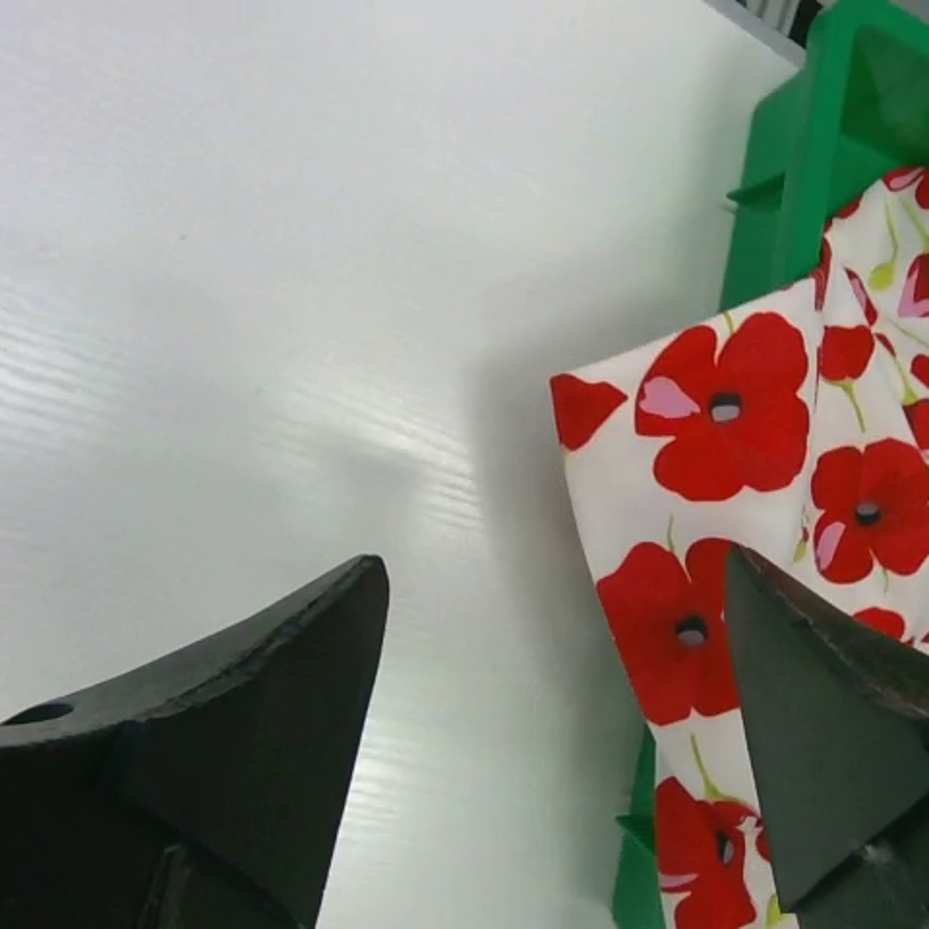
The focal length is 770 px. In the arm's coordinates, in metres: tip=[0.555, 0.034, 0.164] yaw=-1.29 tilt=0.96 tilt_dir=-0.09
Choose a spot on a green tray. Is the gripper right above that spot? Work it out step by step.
Green tray: pixel (887, 80)
Going straight down, the gripper lands at: (396, 526)
Error right in the image ≈ 0.171 m
Error up in the image ≈ 0.163 m
Image right, in the arm's axes = (cos(yaw), sin(yaw)) = (cos(-1.29), sin(-1.29)) = (0.277, -0.961)
Image up, in the arm's axes = (-sin(yaw), cos(yaw)) = (0.961, 0.277)
Move = error right × image right + error up × image up = 0.171 × (0.277, -0.961) + 0.163 × (0.961, 0.277) = (0.204, -0.119) m
New position = tip + move = (0.555, 0.034) + (0.204, -0.119) = (0.759, -0.085) m
Length of the move = √(0.204² + (-0.119)²) = 0.236 m
Lined up (within 0.02 m)? 0.236 ≥ 0.02, so no
